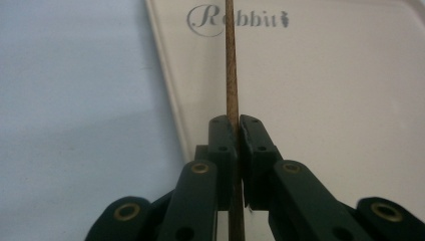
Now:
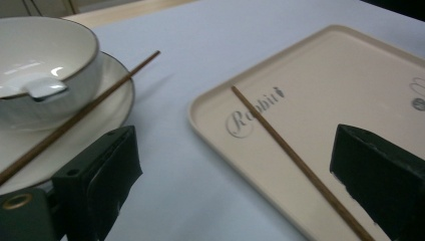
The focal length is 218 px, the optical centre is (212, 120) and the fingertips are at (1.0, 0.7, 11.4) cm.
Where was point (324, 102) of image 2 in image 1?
[328, 61]
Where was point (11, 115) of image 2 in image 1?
out of view
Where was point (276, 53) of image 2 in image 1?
out of view
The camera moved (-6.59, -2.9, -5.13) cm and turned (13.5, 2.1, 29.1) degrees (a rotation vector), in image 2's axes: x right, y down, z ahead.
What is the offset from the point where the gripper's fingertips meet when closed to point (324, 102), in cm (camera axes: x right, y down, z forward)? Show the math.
In image 1: (328, 61)
Lens distortion: small
Corrected for the turn = (328, 61) rotated by (-13.5, -2.1, -29.1) degrees = (284, 69)
Parallax in x = 284 - 324 = -40 px
Pixels from centre = 284 - 212 = 72 px
Depth = (focal length * move right - pixels from centre * move ahead) / parallax = (218 * (-6.59) - 72 * (-5.13)) / (-40) = (-1436.62 - (-369.36)) / (-40) = -1067.26 / (-40) = 26.7 cm
Right of the camera = (x - centre x) * depth / focal length = (324 - 212) * 26.7 / 218 = 13.7 cm
Down from the camera = (y - centre y) * depth / focal length = (102 - 120) * 26.7 / 218 = -2.2 cm
Offset = (right, down, depth) - fingertips = (13.7, -2.2, 26.7) - (1.0, 0.7, 11.4) = (12.7, -2.9, 15.3) cm
Between the fingers? no
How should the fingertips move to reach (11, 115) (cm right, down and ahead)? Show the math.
In image 1: out of view, so can't triangulate
Depth: about 14.2 cm
Right of the camera = (x - centre x) * depth / focal length = (11 - 212) * 14.2 / 218 = -13.1 cm
Down from the camera = (y - centre y) * depth / focal length = (115 - 120) * 14.2 / 218 = -0.3 cm
Offset = (right, down, depth) - fingertips = (-13.1, -0.3, 14.2) - (1.0, 0.7, 11.4) = (-14.1, -1.0, 2.8) cm
Between the fingers? no
